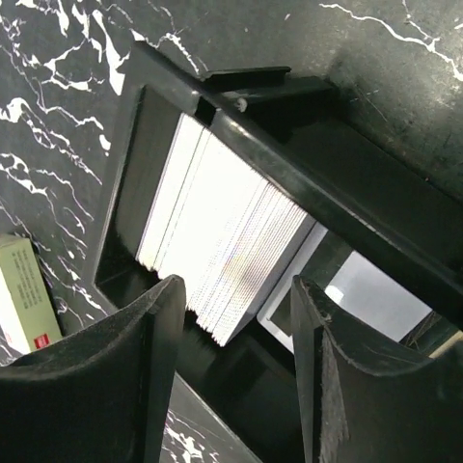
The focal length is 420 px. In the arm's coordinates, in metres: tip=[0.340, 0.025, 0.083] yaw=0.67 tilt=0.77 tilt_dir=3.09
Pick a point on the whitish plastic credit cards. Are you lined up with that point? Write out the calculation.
Whitish plastic credit cards: at (219, 236)
Spot straight below the gripper: (259, 269)
Error right in the picture ~ -0.018 m
Error up in the picture ~ 0.009 m
Picture right, in the arm's axes = (cos(yaw), sin(yaw)) = (cos(0.67), sin(0.67)) = (0.784, 0.621)
Picture up, in the arm's axes = (-sin(yaw), cos(yaw)) = (-0.621, 0.784)
Move = error right * picture right + error up * picture up = -0.018 * (0.784, 0.621) + 0.009 * (-0.621, 0.784) = (-0.020, -0.004) m
Goal = tip + move = (0.340, 0.025) + (-0.020, -0.004) = (0.320, 0.021) m
Distance to move = sqrt((-0.020)**2 + (-0.004)**2) = 0.02040 m
Lined up (within 0.02 m)? 0.02040 >= 0.02, so no
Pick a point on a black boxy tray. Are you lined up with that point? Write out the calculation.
Black boxy tray: at (122, 145)
Spot straight below the gripper: (259, 269)
Error right in the picture ~ -0.042 m
Error up in the picture ~ 0.046 m
Picture right, in the arm's axes = (cos(yaw), sin(yaw)) = (cos(0.67), sin(0.67)) = (0.784, 0.621)
Picture up, in the arm's axes = (-sin(yaw), cos(yaw)) = (-0.621, 0.784)
Move = error right * picture right + error up * picture up = -0.042 * (0.784, 0.621) + 0.046 * (-0.621, 0.784) = (-0.061, 0.010) m
Goal = tip + move = (0.340, 0.025) + (-0.061, 0.010) = (0.279, 0.035) m
Distance to move = sqrt((-0.061)**2 + 0.010**2) = 0.062 m
Lined up (within 0.02 m)? 0.062 >= 0.02, so no
